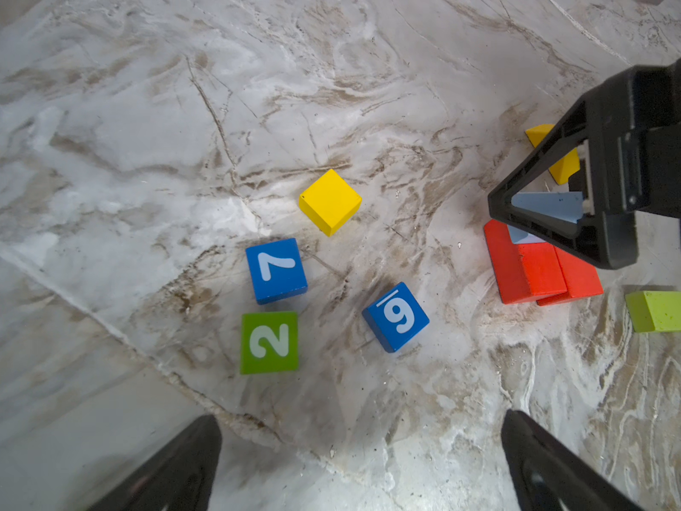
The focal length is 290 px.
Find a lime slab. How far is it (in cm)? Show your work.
Position in the image: (667, 311)
Edges: (667, 291), (668, 332)
Size in pixels = sqrt((668 - 667)^2 + (332 - 291)^2) = 41 px
Real size: about 3.2 cm
Depth = focal length * real size / size in pixels = 290 * 3.2 / 41 = 22.6 cm
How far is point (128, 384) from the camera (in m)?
0.149
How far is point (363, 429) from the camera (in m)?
0.168
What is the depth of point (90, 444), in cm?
13.9
